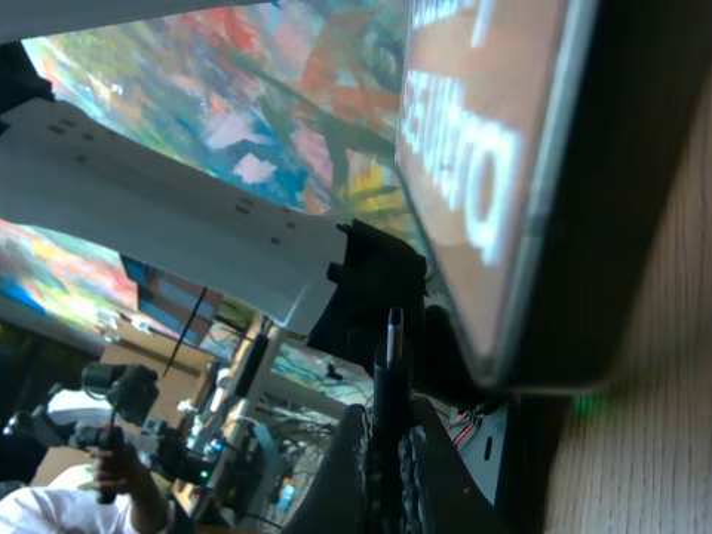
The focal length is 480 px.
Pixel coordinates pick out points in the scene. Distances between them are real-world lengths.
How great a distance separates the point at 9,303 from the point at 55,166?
448.0 centimetres

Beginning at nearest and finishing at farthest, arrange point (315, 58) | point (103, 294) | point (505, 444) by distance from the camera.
point (505, 444)
point (315, 58)
point (103, 294)

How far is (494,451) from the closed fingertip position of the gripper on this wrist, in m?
0.243

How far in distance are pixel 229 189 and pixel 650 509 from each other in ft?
0.912

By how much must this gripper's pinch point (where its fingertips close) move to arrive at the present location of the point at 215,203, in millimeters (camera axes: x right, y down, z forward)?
(-81, -70, 177)

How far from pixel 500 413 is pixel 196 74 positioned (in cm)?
98.7

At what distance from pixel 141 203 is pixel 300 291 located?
0.095 m

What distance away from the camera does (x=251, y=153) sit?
47.39 inches

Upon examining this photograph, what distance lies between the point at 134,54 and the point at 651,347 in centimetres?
113.6

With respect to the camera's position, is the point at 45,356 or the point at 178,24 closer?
the point at 178,24

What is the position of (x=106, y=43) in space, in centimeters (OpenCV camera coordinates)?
(-54.1, -48.4, 105.4)

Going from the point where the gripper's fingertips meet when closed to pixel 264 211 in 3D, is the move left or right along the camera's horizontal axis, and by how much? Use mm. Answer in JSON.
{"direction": "left", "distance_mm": 57}

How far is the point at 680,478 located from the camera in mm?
220

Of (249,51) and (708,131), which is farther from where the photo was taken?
(249,51)

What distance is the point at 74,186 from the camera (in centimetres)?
24.8

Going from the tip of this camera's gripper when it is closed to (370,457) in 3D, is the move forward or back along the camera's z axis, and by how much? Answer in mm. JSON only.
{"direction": "back", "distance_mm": 20}

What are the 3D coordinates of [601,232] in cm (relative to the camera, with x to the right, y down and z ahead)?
(18.1, -2.6, 34.7)

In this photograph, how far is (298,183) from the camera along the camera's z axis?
124.2 centimetres

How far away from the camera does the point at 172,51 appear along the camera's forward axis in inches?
39.62

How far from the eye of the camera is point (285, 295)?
0.900ft

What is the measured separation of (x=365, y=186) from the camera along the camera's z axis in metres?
1.166

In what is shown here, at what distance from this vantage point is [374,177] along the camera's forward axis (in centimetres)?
112.8

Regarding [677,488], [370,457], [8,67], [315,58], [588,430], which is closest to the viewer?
[370,457]

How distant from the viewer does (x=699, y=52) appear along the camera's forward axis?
33.2cm

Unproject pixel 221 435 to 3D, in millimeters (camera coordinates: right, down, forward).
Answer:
(-372, 468, 1352)

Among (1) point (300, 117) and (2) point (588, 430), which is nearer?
(2) point (588, 430)

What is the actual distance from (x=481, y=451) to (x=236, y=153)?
1062 mm
